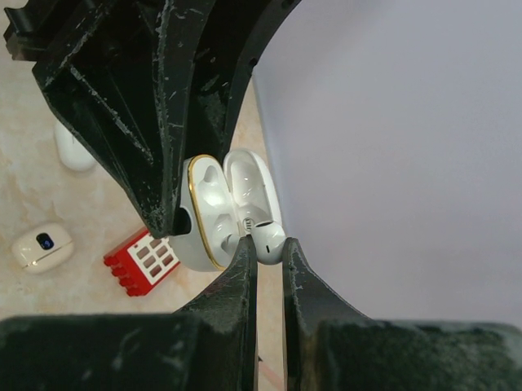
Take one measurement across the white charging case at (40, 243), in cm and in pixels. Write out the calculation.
Actual span ≈ 4.3 cm
Opposite edges: (33, 230), (53, 266)
Apparent span = sqrt((53 - 33)^2 + (266 - 230)^2) = 41 px
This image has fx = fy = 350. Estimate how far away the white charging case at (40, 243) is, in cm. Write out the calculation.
Depth = focal length * actual span / apparent span = 350 * 4.3 / 41 = 36.7 cm
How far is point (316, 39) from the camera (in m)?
0.678
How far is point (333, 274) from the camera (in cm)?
68.8
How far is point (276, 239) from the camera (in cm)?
14.0
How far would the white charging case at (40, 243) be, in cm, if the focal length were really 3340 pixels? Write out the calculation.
Depth = focal length * actual span / apparent span = 3340 * 4.3 / 41 = 350.3 cm
